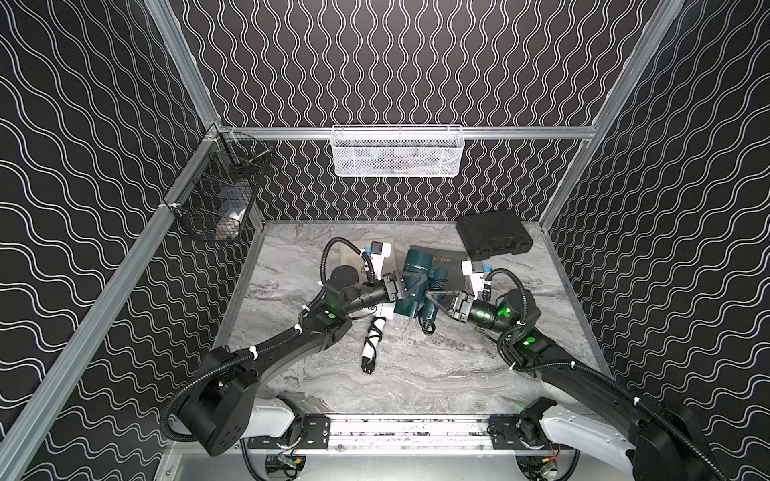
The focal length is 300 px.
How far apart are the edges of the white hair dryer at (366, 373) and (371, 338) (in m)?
0.095
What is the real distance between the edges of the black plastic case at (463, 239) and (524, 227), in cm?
24.1
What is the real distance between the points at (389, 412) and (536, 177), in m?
0.943
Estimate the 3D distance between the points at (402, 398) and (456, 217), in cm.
74.2
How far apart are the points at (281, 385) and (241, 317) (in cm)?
27.7
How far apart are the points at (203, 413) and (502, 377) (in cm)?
73.7
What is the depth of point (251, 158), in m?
0.940
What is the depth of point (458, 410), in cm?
79.9
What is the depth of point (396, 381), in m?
0.845
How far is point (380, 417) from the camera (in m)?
0.793
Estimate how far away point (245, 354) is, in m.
0.475
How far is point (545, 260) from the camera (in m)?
1.118
